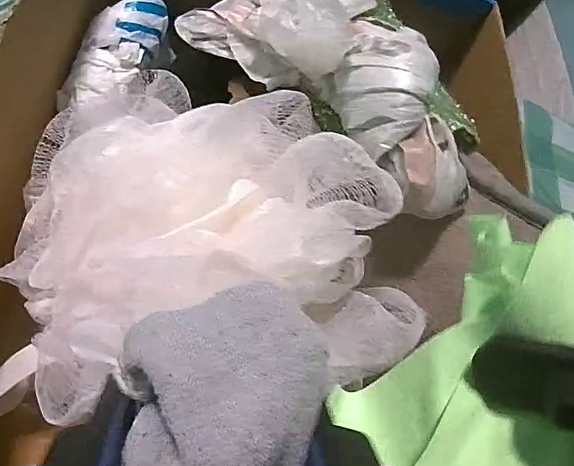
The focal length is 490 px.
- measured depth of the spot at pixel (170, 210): 0.140 m
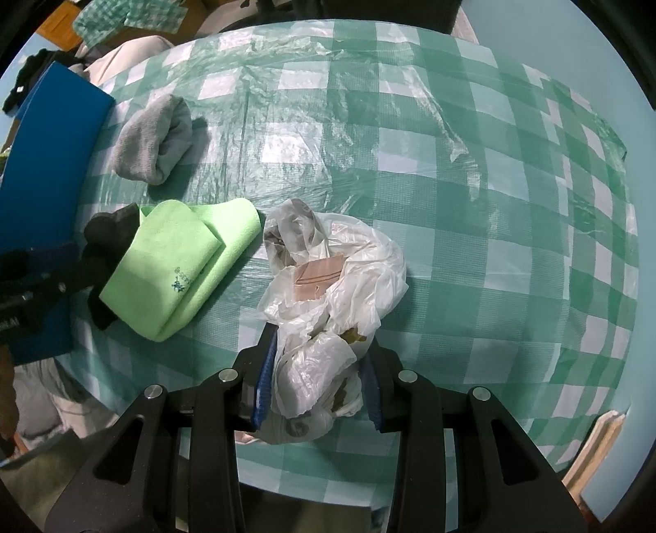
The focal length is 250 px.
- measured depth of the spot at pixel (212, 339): 0.149 m
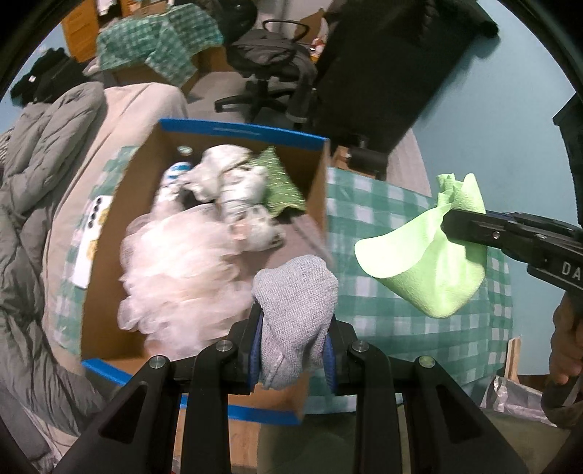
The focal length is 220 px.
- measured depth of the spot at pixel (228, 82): 1.411 m
